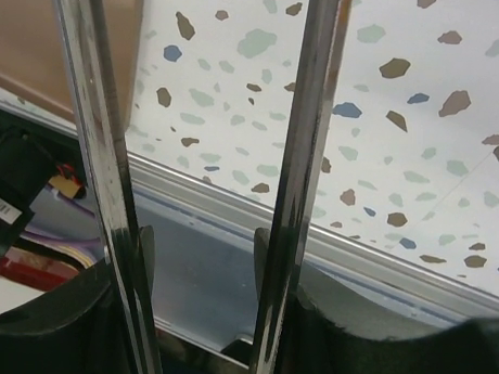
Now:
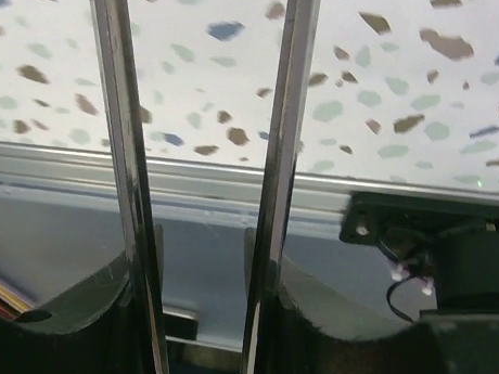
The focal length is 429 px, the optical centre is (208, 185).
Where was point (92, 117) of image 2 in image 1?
[344, 206]
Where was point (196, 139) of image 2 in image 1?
[431, 250]
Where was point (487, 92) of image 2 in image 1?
out of view
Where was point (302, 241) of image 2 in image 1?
hidden
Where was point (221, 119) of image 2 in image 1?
[473, 247]
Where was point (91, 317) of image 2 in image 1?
on the gripper
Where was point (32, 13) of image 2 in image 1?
[372, 130]
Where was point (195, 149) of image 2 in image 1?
[422, 255]
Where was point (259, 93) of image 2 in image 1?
out of view
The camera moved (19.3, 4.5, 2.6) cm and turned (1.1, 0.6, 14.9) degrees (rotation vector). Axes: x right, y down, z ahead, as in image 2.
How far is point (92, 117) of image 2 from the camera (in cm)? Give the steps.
Same point in image 1: (344, 206)
Lens distortion: small
With the camera's turn undone = (344, 206) rotated by (-1.1, -0.6, -14.9) degrees = (341, 179)
Shift in x = 341 - 92 = 249 px
Pixels from centre = 341 - 208 = 133 px
Depth = (focal length × move right - pixels from centre × move ahead) / shift = (429 × 19.3 - 133 × 2.6) / 249 = (8279.7 - 345.8) / 249 = 7933.9 / 249 = 31.9 cm
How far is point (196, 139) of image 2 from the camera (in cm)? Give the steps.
Same point in image 1: (431, 250)
Lens distortion: small
With the camera's turn undone = (431, 250) rotated by (-1.1, -0.6, -14.9) degrees = (436, 199)
Shift in x = 436 - 196 = 240 px
Pixels from centre = 436 - 208 = 228 px
Depth = (focal length × move right - pixels from centre × move ahead) / shift = (429 × 19.3 - 228 × 2.6) / 240 = (8279.7 - 592.8) / 240 = 7686.9 / 240 = 32.0 cm
